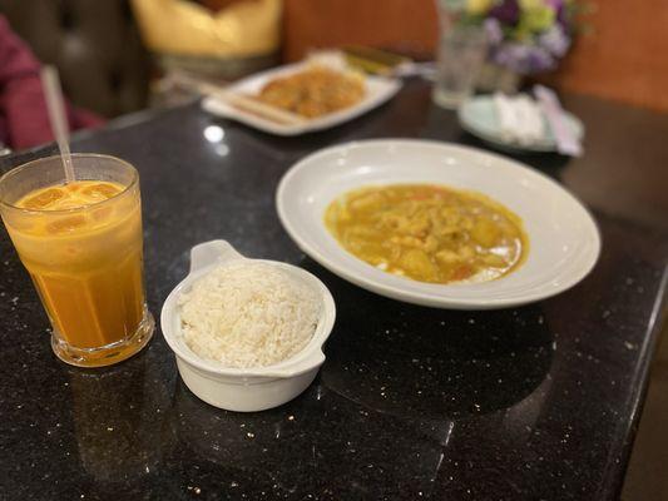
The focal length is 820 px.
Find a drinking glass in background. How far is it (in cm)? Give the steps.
Location: (458, 64)
Endpoints: (446, 107), (468, 25)
Size in pixels = sqrt((468 - 446)**2 + (107 - 25)**2) = 85 px
Physical size ~ 12.1 cm
Distance = focal length * physical size / size in pixels = 820 * 12.1 / 85 = 116.7 cm
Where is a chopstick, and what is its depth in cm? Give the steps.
Location: (241, 100)
Endpoints: (173, 77), (303, 123)
Size in pixels = sqrt((303 - 173)**2 + (123 - 77)**2) = 138 px
Physical size ~ 18.0 cm
Distance = focal length * physical size / size in pixels = 820 * 18.0 / 138 = 107.0 cm
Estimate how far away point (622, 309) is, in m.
0.790
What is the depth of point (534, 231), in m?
0.830
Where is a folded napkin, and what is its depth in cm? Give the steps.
Location: (519, 119)
Endpoints: (496, 93), (538, 140)
Size in pixels = sqrt((538 - 496)**2 + (140 - 93)**2) = 63 px
Physical size ~ 8.1 cm
Distance = focal length * physical size / size in pixels = 820 * 8.1 / 63 = 105.4 cm
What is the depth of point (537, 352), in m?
0.734
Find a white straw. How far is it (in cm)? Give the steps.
Location: (58, 117)
Endpoints: (48, 65), (70, 182)
Size in pixels = sqrt((70 - 48)**2 + (182 - 65)**2) = 119 px
Physical size ~ 9.0 cm
Distance = focal length * physical size / size in pixels = 820 * 9.0 / 119 = 62.0 cm
